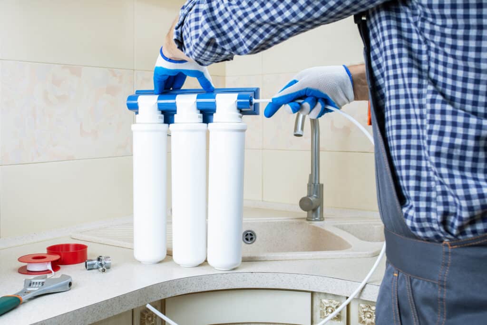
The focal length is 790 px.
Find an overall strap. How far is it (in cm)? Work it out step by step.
Location: (381, 150)
Edges: (360, 14), (394, 231)
Size in the image = √((394 − 360)² + (231 − 14)²) = 220 px
Physical size ≈ 31.5 cm
Depth = focal length × physical size / size in the image = 790 × 31.5 / 220 = 113.1 cm
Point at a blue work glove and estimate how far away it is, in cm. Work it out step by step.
Location: (315, 92)
Edges: (266, 107), (351, 81)
Size in the image = √((351 − 266)² + (107 − 81)²) = 89 px
Physical size ≈ 15.8 cm
Depth = focal length × physical size / size in the image = 790 × 15.8 / 89 = 140.2 cm
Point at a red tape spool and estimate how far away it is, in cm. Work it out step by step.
Location: (38, 262)
Edges: (18, 268), (59, 259)
Size in the image = √((59 − 18)² + (268 − 259)²) = 42 px
Physical size ≈ 7.5 cm
Depth = focal length × physical size / size in the image = 790 × 7.5 / 42 = 141.1 cm
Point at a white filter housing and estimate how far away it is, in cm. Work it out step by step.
Location: (226, 184)
Edges: (225, 269), (228, 94)
Size in the image = √((228 − 225)² + (269 − 94)²) = 175 px
Physical size ≈ 31.2 cm
Depth = focal length × physical size / size in the image = 790 × 31.2 / 175 = 140.8 cm
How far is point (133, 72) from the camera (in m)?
1.922
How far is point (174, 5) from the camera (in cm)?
205.4
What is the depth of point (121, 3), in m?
1.884
